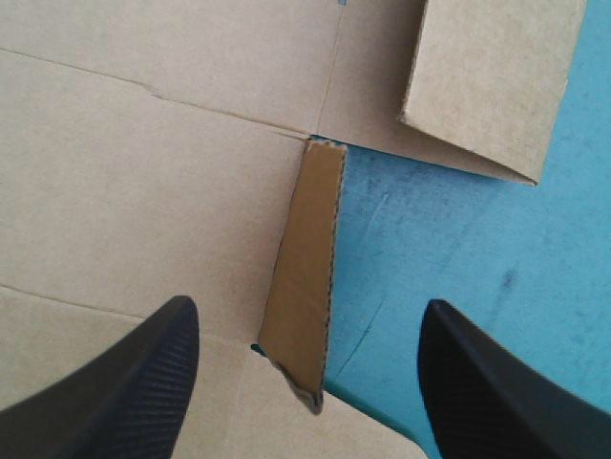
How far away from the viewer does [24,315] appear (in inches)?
8.65

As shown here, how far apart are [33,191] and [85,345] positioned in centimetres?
7.5

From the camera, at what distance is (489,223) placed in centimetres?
22.6

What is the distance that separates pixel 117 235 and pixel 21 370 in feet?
0.252

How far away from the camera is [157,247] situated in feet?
0.724

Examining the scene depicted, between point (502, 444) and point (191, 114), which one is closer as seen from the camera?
point (502, 444)

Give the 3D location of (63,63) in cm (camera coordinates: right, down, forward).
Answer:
(-10.9, -6.5, 21.6)

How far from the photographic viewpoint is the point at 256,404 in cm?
22.6

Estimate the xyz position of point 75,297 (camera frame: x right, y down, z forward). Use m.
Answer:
(-0.106, 0.042, 0.220)

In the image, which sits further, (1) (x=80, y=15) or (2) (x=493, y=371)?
(1) (x=80, y=15)

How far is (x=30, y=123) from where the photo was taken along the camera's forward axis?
0.710ft

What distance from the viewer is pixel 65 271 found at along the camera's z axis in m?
0.220

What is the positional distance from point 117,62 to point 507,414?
0.209m

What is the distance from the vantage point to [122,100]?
218 mm

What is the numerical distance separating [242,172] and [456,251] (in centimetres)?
10.9

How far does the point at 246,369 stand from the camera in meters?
0.225
